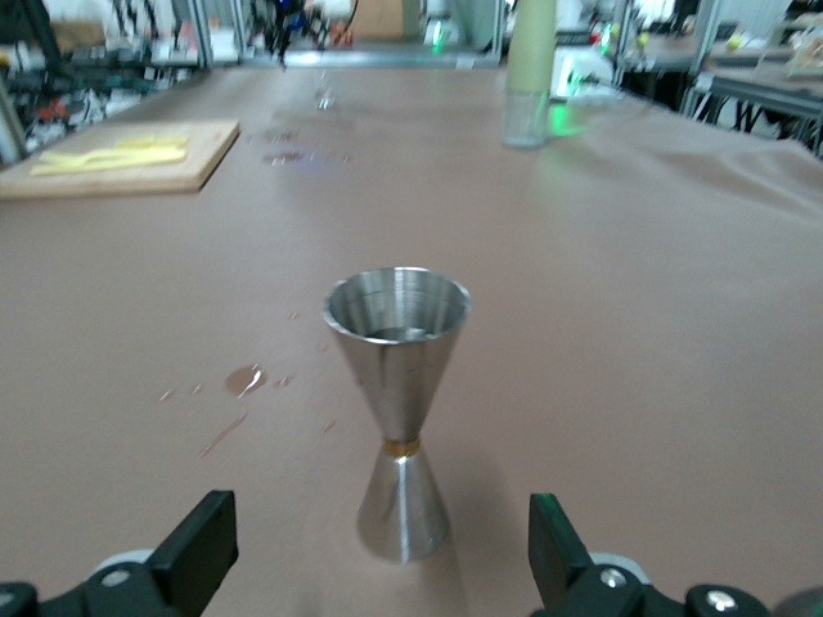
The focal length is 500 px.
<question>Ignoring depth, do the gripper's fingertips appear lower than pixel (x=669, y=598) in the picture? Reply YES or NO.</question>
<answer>NO</answer>
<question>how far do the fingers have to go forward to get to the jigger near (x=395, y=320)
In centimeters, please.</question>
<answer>around 1.4 centimeters</answer>
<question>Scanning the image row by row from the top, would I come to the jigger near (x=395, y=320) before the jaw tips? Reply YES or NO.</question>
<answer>YES</answer>
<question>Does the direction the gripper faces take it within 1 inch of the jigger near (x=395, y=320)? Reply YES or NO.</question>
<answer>NO</answer>
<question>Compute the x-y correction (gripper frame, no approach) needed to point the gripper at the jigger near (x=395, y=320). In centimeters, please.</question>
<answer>0.3 centimeters right, 5.9 centimeters up</answer>
